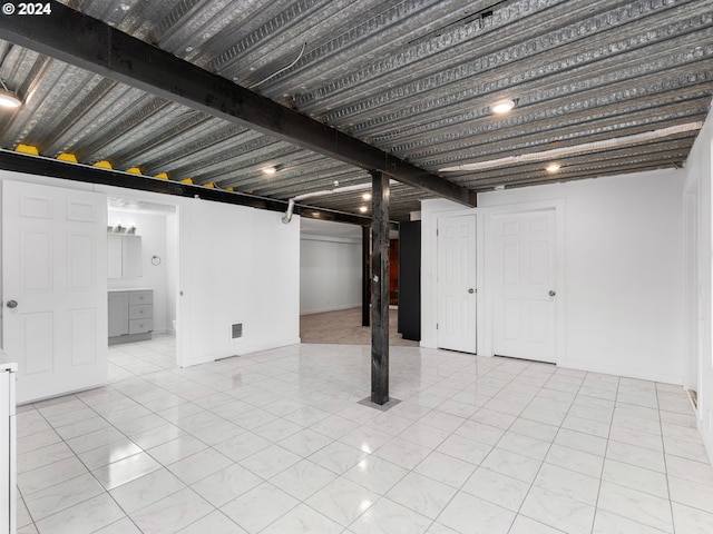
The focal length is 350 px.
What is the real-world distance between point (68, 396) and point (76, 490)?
200 centimetres

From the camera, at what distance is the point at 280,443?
2711 millimetres

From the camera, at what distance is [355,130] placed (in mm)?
3023

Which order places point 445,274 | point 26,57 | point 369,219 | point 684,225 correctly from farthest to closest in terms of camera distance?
point 369,219, point 445,274, point 684,225, point 26,57

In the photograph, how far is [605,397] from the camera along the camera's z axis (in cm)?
363

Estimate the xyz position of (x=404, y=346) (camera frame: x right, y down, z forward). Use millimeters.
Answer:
(831, 1366, 6070)

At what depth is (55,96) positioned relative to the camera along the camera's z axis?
2.52 m

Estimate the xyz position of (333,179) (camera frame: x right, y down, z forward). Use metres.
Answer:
(-0.31, -1.17, 4.73)

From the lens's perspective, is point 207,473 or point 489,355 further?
point 489,355

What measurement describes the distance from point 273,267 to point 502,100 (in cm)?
445

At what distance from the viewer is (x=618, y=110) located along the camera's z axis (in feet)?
8.55

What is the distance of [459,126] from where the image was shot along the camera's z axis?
288cm

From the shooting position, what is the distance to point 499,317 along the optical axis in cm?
528

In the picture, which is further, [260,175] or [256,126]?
[260,175]

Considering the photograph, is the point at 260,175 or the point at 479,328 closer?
the point at 260,175

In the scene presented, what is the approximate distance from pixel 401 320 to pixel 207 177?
13.6ft

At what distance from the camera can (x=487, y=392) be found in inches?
150

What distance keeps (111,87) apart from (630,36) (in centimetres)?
308

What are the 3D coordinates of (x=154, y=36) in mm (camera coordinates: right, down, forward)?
(-1053, -1204, 1843)

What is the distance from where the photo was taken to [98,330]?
3.96 metres

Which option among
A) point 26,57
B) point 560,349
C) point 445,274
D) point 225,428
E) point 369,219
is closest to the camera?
point 26,57

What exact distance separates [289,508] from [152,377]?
3.15 m

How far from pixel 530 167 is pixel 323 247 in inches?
292
